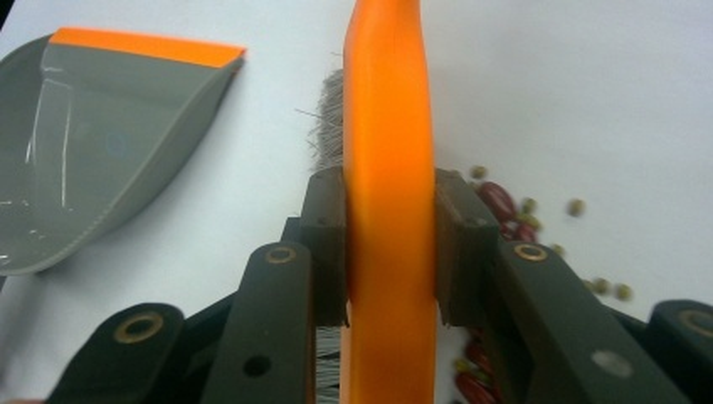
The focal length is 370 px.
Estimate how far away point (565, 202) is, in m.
0.12
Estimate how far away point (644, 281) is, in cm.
11.0
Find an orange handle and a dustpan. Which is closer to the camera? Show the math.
Orange handle: at (389, 337), depth ≈ 8.3 cm
Dustpan: at (111, 95), depth ≈ 22.5 cm
Comparison: 8.3 < 22.5
Closer to the camera: orange handle
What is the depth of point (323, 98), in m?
0.17
